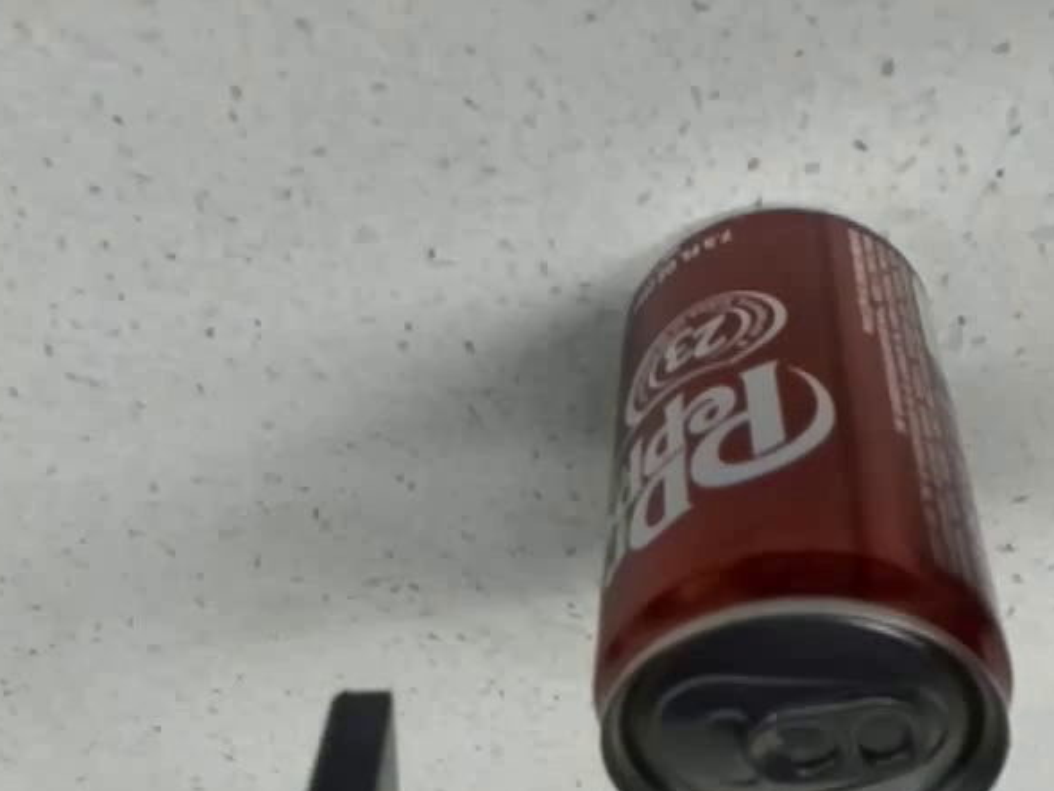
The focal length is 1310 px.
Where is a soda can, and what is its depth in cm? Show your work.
Pixel: (802, 493)
Opposite edges: (609, 535), (977, 535)
Size in the image = 977 - 609 = 368 px
Real size: about 5.1 cm
Distance = focal length * real size / size in the image = 1310 * 5.1 / 368 = 18.2 cm
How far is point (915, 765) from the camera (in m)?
0.177
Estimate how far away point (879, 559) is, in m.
0.163
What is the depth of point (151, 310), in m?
0.265
